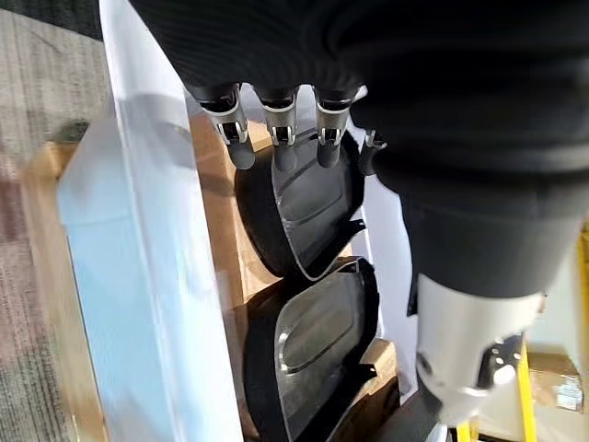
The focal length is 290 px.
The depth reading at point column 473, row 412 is 3.0 inches.
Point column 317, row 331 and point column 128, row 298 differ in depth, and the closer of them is point column 128, row 298.
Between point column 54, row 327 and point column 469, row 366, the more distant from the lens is point column 54, row 327.
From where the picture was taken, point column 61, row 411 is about 20.0 inches away.
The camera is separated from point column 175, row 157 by 6.2 inches.
